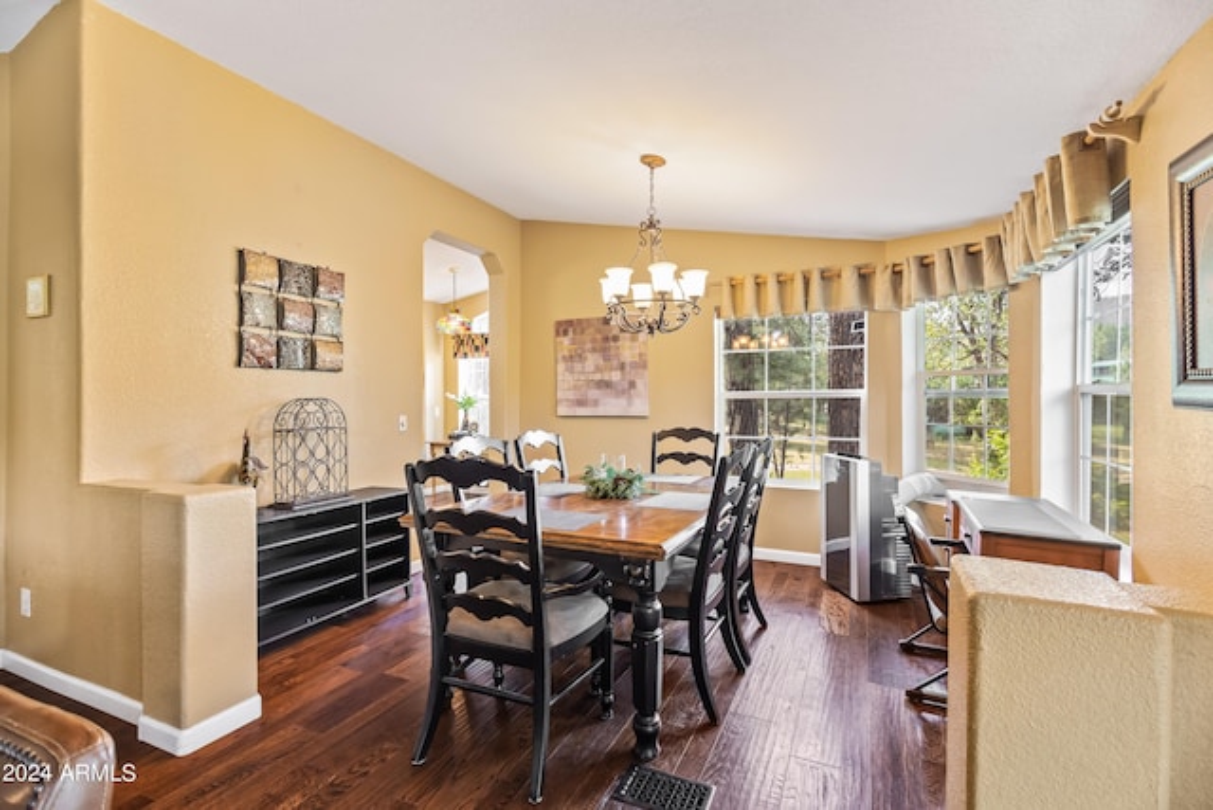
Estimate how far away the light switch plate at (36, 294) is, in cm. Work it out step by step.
Opposite edges: (37, 275), (38, 318)
True size ≈ 18.1 cm
Size in pixels = sqrt((38 - 37)^2 + (318 - 275)^2) = 43 px
Focal length ≈ 590 px
Depth = focal length * true size / size in pixels = 590 * 18.1 / 43 = 248.3 cm
